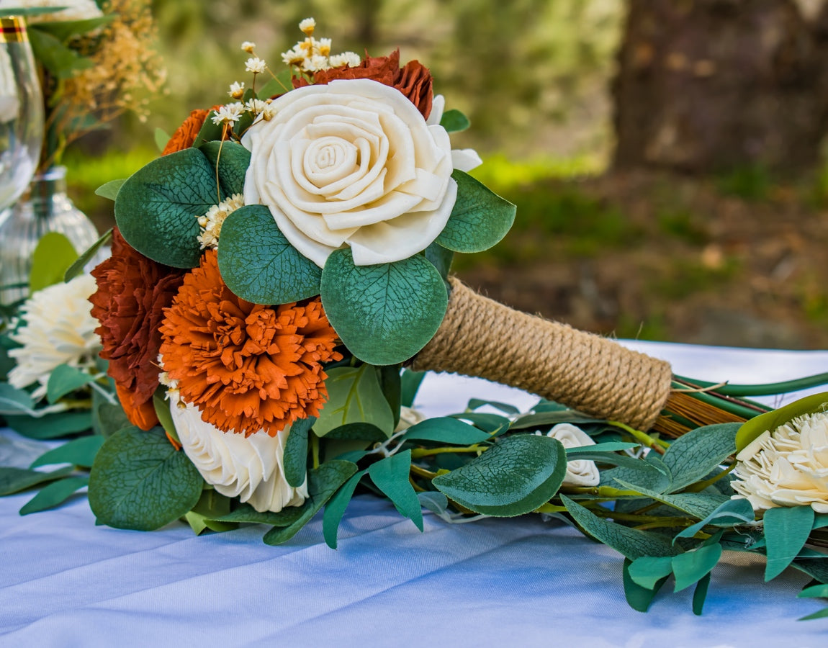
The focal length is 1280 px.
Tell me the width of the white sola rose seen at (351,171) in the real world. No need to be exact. My estimate is 8 cm.
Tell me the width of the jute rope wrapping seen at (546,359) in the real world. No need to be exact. My estimate is 3 cm.
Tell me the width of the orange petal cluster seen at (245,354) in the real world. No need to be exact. My estimate is 7 cm.
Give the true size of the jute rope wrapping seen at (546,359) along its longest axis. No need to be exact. Roughly 10 cm at its longest.
